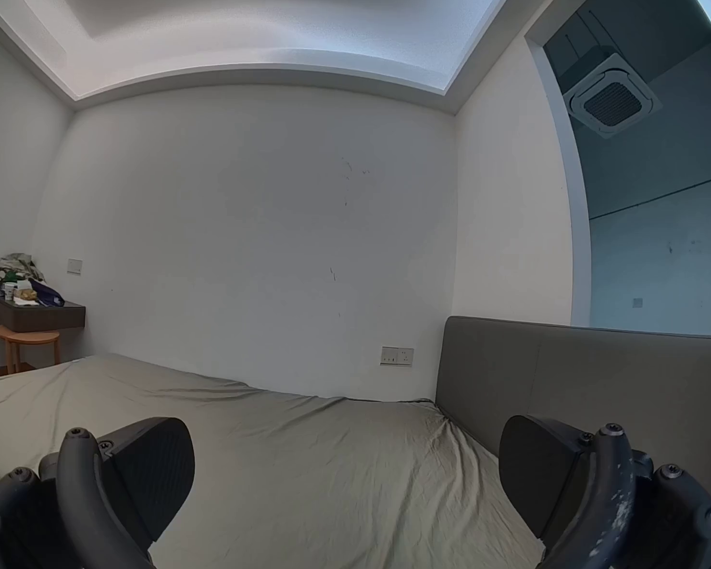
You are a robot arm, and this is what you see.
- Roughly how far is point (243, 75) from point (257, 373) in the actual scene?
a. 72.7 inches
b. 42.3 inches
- a
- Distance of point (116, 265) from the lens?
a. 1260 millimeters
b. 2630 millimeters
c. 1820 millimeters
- a
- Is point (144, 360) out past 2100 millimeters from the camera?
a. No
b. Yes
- a
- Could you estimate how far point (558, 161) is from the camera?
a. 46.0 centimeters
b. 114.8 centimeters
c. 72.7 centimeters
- c
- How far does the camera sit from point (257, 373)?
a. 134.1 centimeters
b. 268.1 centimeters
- a
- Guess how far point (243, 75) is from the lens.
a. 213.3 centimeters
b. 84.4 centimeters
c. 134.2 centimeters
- c
